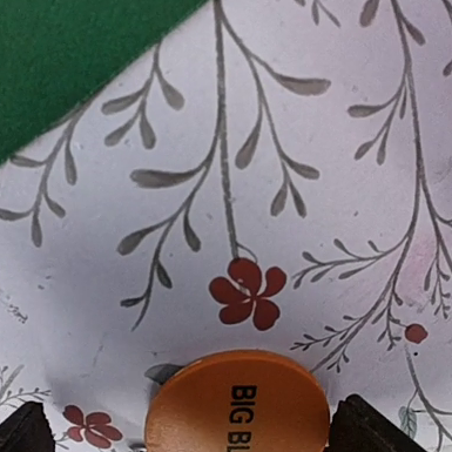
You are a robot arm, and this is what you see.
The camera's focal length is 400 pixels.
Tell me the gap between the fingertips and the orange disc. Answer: 1.2 centimetres
